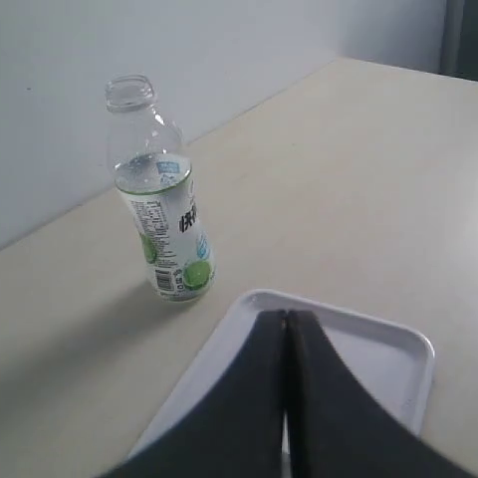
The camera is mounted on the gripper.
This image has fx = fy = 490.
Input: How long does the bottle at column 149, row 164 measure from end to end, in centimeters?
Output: About 22.4 centimeters.
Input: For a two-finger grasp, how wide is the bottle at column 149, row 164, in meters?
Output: About 0.063 meters.
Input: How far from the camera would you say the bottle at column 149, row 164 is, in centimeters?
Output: About 40.6 centimeters.
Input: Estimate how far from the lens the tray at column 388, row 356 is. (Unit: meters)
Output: About 0.435 meters.
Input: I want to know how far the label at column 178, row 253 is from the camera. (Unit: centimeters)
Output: About 46.9 centimeters.
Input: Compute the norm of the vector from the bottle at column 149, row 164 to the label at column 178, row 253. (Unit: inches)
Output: About 4.0 inches.
